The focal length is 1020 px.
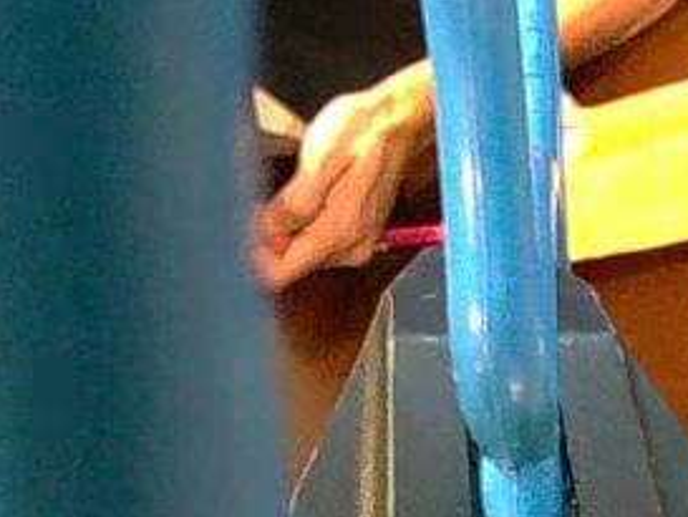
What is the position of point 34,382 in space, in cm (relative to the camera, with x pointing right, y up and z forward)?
(-1.2, -0.4, 4.0)

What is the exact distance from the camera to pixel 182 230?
0.140 ft

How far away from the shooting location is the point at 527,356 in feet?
0.229

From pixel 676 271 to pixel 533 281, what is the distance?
1.063 feet

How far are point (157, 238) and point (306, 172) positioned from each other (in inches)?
18.49

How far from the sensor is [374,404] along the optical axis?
7.8 cm

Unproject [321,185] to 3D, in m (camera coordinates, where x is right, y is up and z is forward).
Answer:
(-0.013, 0.036, 0.510)

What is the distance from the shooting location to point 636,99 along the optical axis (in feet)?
1.559

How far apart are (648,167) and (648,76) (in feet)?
0.348

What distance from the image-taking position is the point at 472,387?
2.78 inches

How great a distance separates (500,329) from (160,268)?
3.3 cm

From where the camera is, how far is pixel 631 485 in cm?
7.2

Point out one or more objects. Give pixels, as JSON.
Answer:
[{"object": "person", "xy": [351, 1]}, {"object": "blue hanger", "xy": [472, 185]}]

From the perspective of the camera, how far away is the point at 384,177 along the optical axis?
20.99 inches

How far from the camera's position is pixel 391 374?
79 mm
